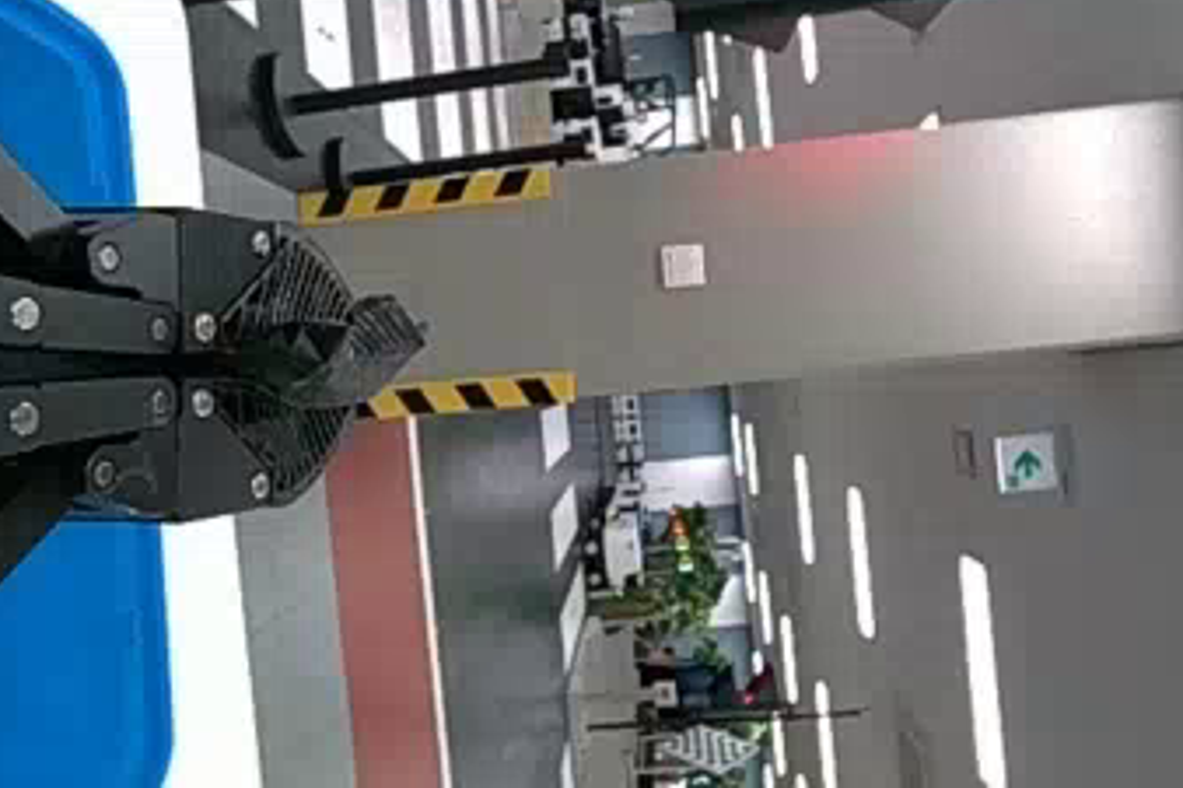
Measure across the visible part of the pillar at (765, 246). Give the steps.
Real span ≈ 67.7 cm
Endpoints: (757, 150), (778, 377)
Span in the image = √((778 - 757)² + (377 - 150)²) = 228 px
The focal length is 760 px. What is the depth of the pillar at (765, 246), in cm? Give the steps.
Depth = focal length · real span / span in the image = 760 · 67.7 / 228 = 225.7 cm
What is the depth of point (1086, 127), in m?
2.169
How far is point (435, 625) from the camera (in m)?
3.402
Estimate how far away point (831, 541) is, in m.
7.532
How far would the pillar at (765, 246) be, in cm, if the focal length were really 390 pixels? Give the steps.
Depth = focal length · real span / span in the image = 390 · 67.7 / 228 = 115.8 cm
